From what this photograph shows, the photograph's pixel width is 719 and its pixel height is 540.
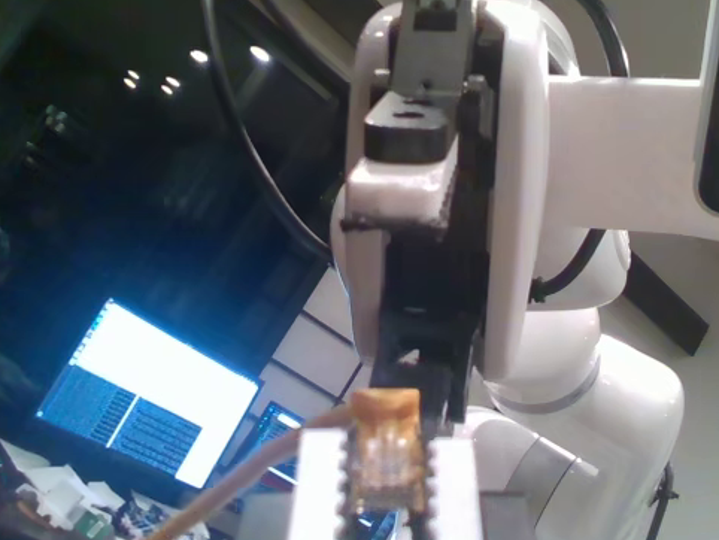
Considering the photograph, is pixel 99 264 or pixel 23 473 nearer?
pixel 23 473

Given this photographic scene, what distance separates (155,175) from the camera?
10.918ft

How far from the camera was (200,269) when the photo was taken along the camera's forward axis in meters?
3.38

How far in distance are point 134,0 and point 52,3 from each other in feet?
0.88

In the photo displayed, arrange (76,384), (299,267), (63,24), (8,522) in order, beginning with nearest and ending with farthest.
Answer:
(8,522) < (76,384) < (63,24) < (299,267)

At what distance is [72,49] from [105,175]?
43.8 centimetres

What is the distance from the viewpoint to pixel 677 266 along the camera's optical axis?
3.65m

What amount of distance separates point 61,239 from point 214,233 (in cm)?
52.4

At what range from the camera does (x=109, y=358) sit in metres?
2.64

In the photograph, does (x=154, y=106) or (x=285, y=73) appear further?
(x=285, y=73)

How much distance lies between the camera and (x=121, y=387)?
263.2 centimetres

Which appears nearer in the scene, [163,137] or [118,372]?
[118,372]

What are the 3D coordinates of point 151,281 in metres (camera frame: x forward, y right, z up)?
(3.308, -0.743, -0.039)

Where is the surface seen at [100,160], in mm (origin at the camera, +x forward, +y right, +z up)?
(3263, -908, 386)

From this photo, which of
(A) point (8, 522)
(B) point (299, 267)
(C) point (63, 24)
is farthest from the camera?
(B) point (299, 267)

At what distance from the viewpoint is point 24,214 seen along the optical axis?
10.391 feet

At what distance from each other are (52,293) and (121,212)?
0.36m

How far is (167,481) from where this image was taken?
2.65 m

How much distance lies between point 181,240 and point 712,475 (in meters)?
2.06

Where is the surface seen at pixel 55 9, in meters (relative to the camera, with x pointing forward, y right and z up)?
(3.153, -1.026, 0.883)

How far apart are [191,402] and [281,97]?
1.40 meters

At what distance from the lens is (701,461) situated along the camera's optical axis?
10.481ft

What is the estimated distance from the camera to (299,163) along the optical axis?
364.7 centimetres
